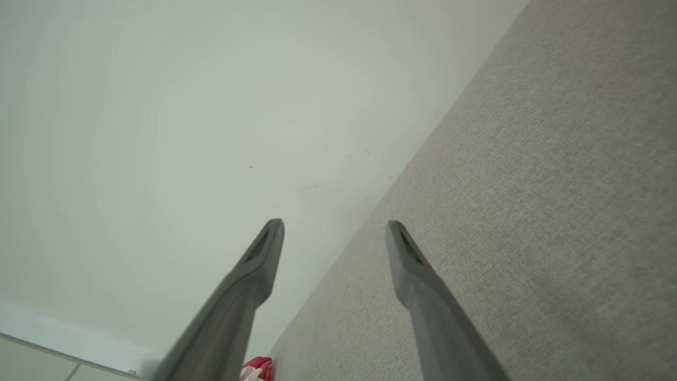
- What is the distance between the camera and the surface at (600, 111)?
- I'd say 153 millimeters.
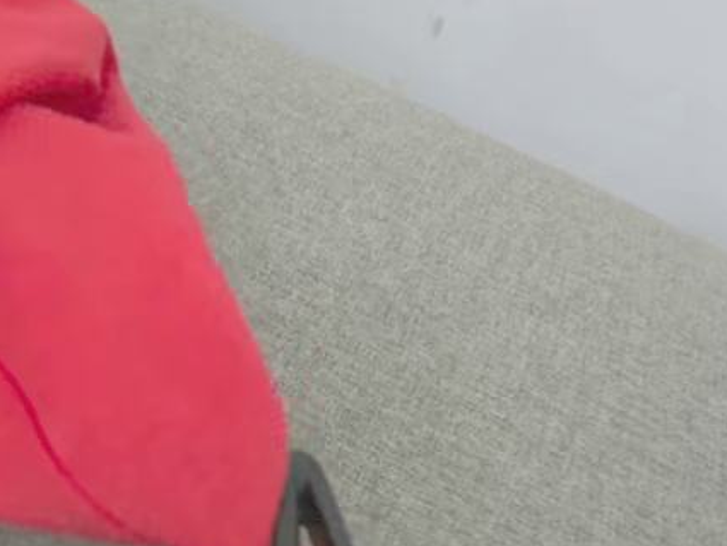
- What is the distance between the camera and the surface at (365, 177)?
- I'd say 246 millimeters.
